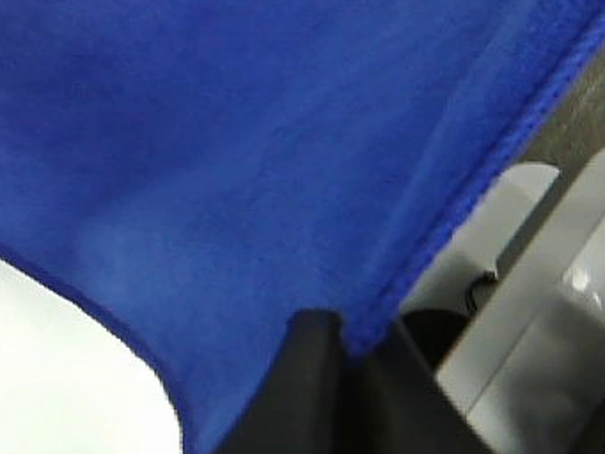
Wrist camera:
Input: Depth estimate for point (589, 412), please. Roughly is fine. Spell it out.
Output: Sixty-two centimetres
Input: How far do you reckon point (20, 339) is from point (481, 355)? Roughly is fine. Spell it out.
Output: Thirty-four centimetres
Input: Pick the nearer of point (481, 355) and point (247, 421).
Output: Point (247, 421)
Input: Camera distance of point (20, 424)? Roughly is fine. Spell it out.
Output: Thirty-nine centimetres
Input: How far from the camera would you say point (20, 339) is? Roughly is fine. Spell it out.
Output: Thirty-nine centimetres
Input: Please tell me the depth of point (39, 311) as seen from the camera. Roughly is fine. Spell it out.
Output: Thirty-nine centimetres
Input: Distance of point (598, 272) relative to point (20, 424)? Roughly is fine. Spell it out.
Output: Forty-one centimetres
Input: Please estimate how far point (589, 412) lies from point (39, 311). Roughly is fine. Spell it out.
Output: Forty centimetres
